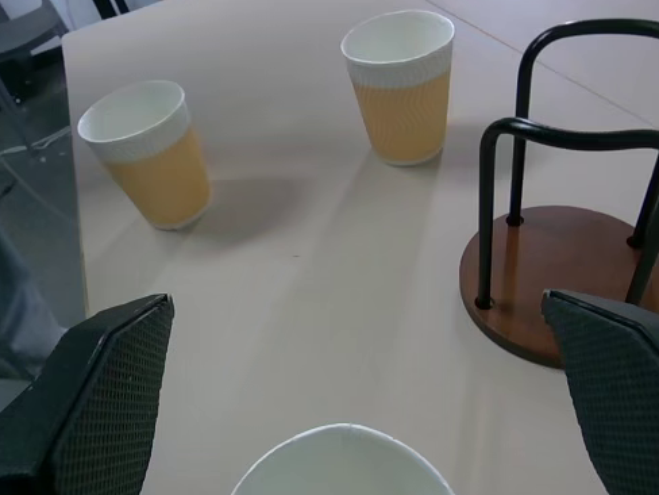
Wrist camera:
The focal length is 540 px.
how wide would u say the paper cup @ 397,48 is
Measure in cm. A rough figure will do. 6
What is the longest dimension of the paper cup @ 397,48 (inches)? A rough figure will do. 4
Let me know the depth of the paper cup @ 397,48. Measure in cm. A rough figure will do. 37
